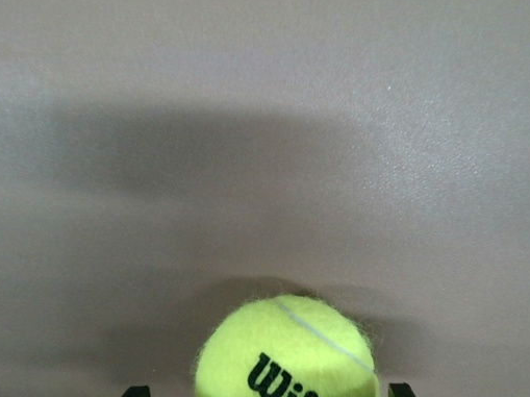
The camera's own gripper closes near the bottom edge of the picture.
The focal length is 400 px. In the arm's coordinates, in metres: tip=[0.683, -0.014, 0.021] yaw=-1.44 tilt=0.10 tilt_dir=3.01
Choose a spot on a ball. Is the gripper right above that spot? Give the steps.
Ball: pixel (286, 381)
Where the gripper would land: (270, 395)
Gap right in the image ≈ 0.008 m
Gap up in the image ≈ 0.024 m
Image right, in the arm's axes = (cos(yaw), sin(yaw)) = (cos(-1.44), sin(-1.44)) = (0.130, -0.991)
Image up, in the arm's axes = (-sin(yaw), cos(yaw)) = (0.991, 0.130)
Move = gap right * image right + gap up * image up = 0.008 * (0.130, -0.991) + 0.024 * (0.991, 0.130) = (0.025, -0.005) m
New position = tip + move = (0.683, -0.014) + (0.025, -0.005) = (0.708, -0.019) m
Length of the move = sqrt(0.025^2 + (-0.005)^2) = 0.025 m
Lined up (within 0.02 m)? 0.025 >= 0.02, so no
